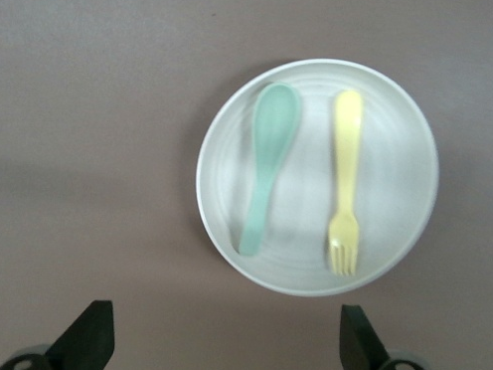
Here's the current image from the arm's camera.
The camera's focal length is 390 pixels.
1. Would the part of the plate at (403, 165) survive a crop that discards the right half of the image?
No.
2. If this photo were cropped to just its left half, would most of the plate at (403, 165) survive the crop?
No.
